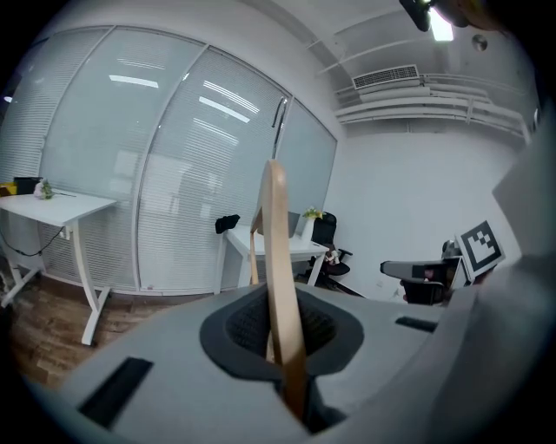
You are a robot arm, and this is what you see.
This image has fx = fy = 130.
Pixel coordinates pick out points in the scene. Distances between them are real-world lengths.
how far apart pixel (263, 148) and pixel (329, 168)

Approx. 1.21 m

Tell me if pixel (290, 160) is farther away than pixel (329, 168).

No

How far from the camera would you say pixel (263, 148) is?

Approx. 1.21 m

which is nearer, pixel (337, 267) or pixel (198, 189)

Pixel (198, 189)

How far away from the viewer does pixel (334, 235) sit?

Approx. 2.01 m

